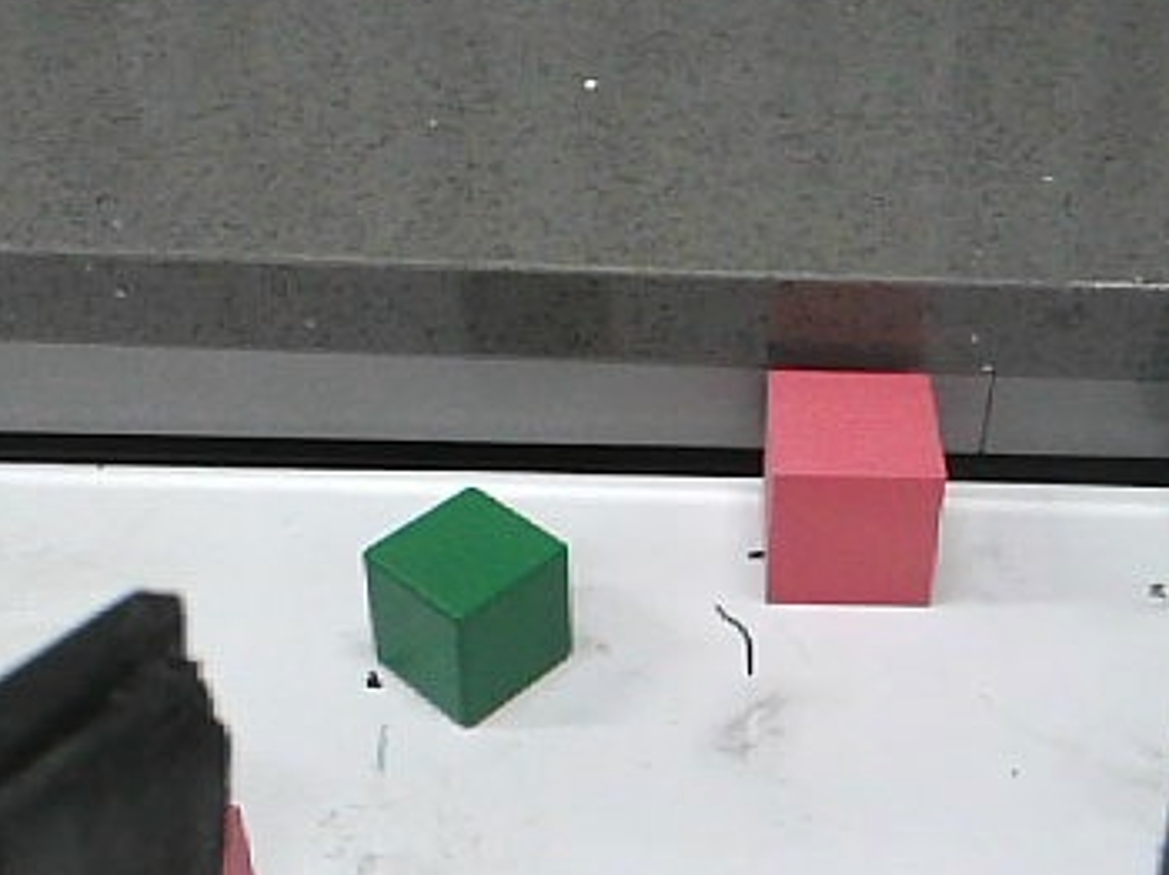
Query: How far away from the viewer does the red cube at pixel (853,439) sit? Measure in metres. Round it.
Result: 0.56 metres.
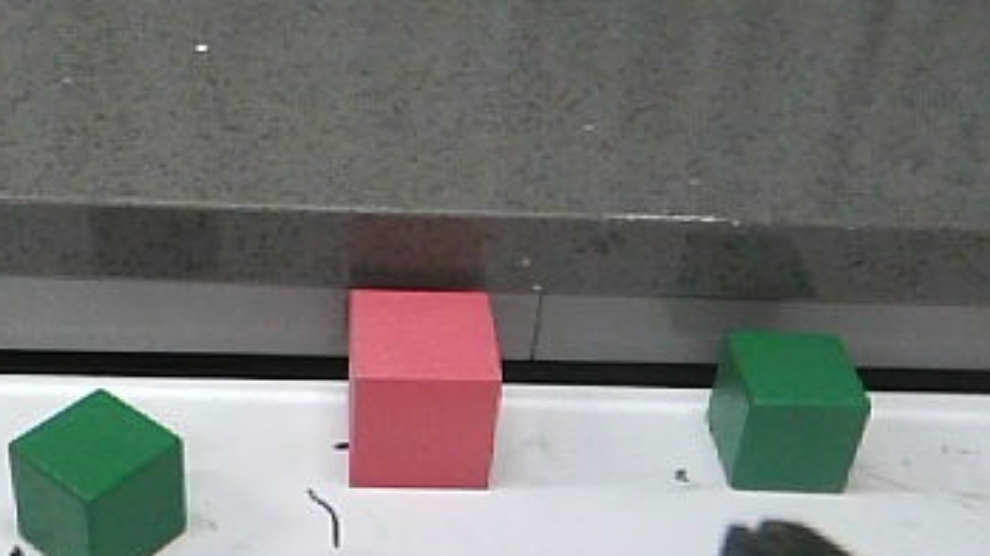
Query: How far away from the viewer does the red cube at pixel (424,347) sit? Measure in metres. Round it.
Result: 0.57 metres.
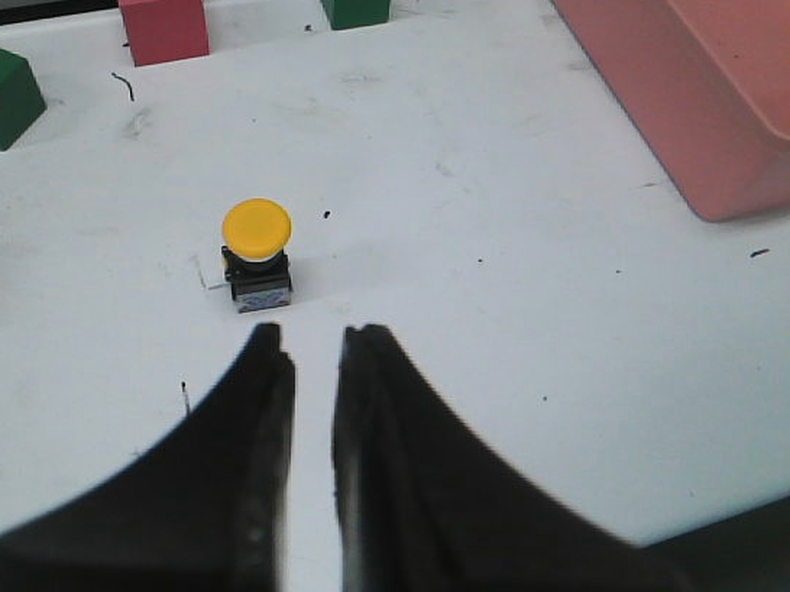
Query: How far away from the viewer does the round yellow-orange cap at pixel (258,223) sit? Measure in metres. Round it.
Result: 0.38 metres.
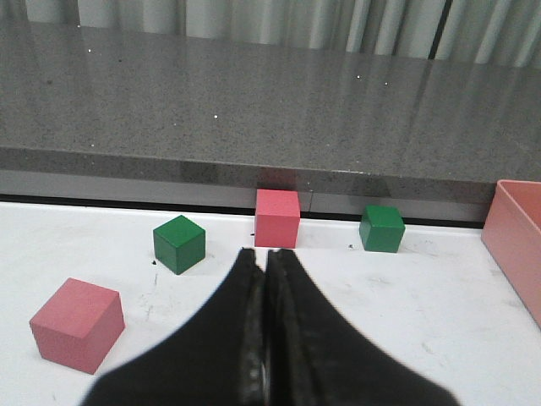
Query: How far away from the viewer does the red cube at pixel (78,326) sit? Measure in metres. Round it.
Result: 0.39 metres.
